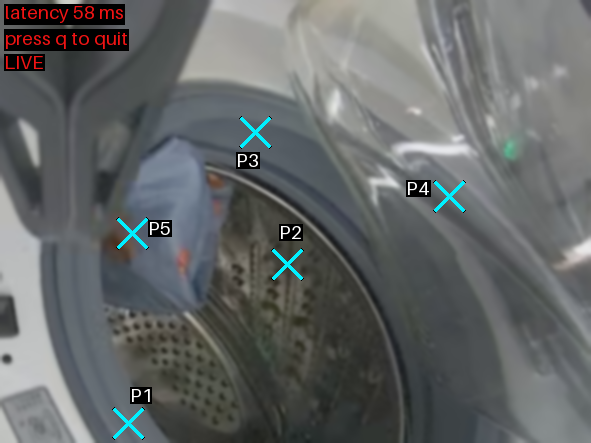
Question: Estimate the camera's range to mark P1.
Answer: 34.4 cm

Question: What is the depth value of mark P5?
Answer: 52.1 cm

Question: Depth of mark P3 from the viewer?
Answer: 55.4 cm

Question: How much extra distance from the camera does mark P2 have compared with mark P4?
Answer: 39.9 cm

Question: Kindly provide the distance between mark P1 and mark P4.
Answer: 17.4 cm

